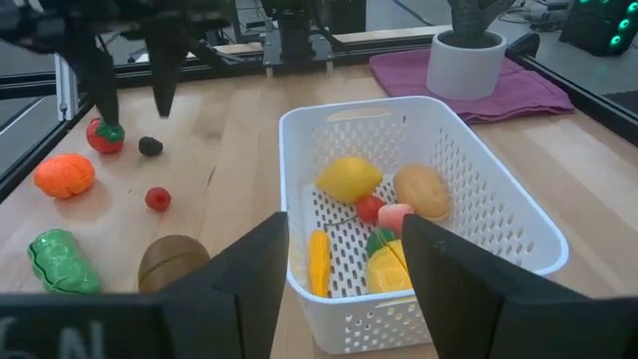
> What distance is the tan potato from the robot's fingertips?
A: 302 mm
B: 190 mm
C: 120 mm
B: 190 mm
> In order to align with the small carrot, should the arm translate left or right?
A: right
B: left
B: left
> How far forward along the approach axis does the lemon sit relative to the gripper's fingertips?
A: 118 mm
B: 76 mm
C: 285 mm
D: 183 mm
D: 183 mm
